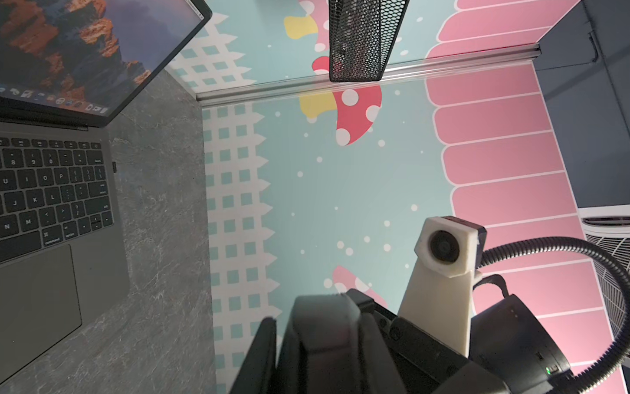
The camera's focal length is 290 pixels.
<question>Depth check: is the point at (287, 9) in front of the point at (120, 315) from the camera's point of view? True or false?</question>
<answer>False</answer>
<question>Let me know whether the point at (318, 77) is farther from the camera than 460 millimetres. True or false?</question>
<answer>True</answer>
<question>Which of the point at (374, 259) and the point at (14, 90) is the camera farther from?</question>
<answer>The point at (374, 259)</answer>
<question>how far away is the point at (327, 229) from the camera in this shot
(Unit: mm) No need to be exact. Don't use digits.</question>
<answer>Seven hundred sixty-nine millimetres</answer>
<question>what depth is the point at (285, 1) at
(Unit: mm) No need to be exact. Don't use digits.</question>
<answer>Five hundred eleven millimetres</answer>
